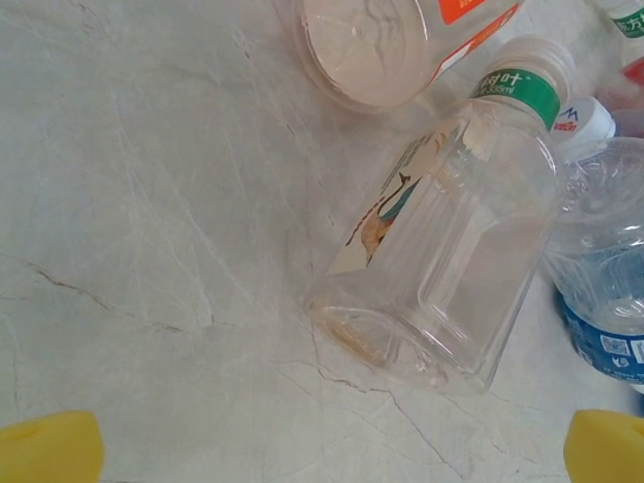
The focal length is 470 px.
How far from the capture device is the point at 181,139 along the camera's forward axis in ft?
0.537

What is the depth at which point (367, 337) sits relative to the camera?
17.1 centimetres

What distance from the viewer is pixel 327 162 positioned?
0.193 metres

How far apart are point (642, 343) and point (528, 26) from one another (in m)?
0.191

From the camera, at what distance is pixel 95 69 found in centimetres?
15.3

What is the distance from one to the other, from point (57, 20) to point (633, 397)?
0.355 metres

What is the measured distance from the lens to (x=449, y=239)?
150mm

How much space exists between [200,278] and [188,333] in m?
0.019

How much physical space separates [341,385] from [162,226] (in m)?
0.090

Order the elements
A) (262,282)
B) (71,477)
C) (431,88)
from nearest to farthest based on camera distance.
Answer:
1. (71,477)
2. (262,282)
3. (431,88)

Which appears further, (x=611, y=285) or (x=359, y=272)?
(x=611, y=285)

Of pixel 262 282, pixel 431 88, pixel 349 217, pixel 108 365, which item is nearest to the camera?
pixel 108 365

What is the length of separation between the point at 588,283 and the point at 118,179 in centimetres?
20.2

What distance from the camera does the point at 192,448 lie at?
0.150 m

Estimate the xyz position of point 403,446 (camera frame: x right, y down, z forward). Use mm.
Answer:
(34, 87, 192)

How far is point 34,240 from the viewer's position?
0.451 ft

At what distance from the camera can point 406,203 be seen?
0.156 m

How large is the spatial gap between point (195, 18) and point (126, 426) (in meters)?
0.143

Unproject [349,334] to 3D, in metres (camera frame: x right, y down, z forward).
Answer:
(0.010, 0.035, 0.172)

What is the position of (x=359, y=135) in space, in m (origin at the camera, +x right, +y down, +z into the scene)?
(0.016, -0.046, 0.203)

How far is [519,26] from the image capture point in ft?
0.899

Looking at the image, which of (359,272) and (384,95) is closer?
(359,272)

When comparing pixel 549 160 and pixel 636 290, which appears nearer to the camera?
pixel 549 160
